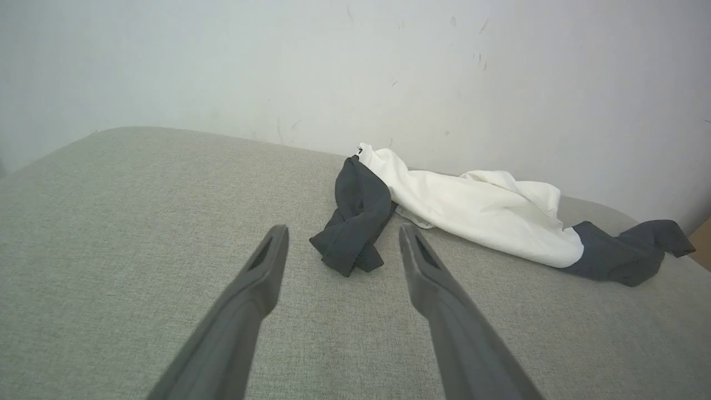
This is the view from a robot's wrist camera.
[request] How far is the spot at (601, 227) from me, looking through this camera in cm?
[reply] 43.2 cm
[request] How far are the spot at (114, 31) and the spot at (601, 227) from each other in cm?
[reply] 95.9 cm
[request] Checking: how far is the spot at (490, 75) from the spot at (480, 140) in cm?
[reply] 14.9 cm
[request] camera to the spot at (114, 31) distance pls
[cm]
[reply] 51.2 cm
